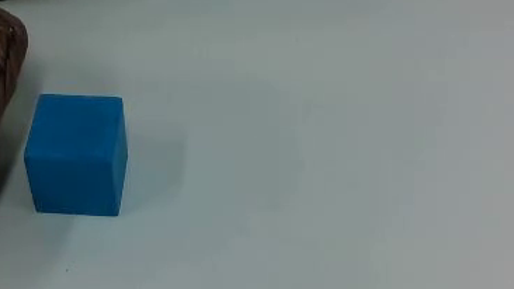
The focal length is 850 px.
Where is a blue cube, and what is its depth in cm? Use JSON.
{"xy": [77, 155], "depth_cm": 46.0}
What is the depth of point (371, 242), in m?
0.47
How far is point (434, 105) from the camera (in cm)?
54.0
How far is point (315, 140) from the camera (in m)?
0.53
